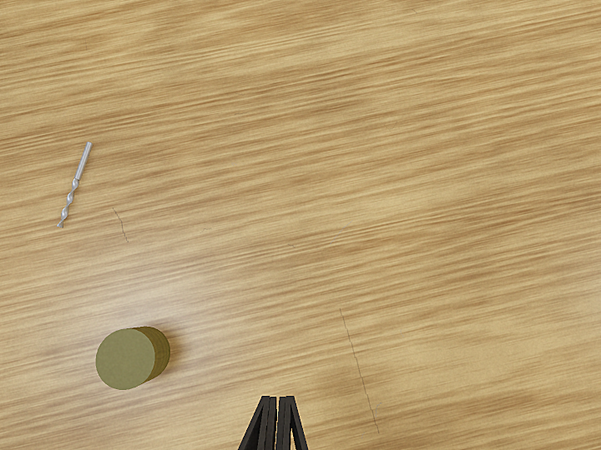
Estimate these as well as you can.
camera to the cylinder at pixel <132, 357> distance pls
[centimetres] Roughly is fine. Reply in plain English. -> The z-distance from the camera to the cylinder at pixel <132, 357> is 21 cm.
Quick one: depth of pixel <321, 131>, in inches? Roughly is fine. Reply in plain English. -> Looking through the camera, pixel <321, 131> is about 10 in away.
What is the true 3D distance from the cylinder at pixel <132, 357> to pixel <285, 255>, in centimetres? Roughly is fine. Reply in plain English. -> The straight-line distance between the cylinder at pixel <132, 357> and pixel <285, 255> is 9 cm.
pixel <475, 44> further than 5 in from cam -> yes
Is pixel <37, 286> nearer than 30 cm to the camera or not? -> yes
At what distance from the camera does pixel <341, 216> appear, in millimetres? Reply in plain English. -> The camera sees pixel <341, 216> at a depth of 247 mm.
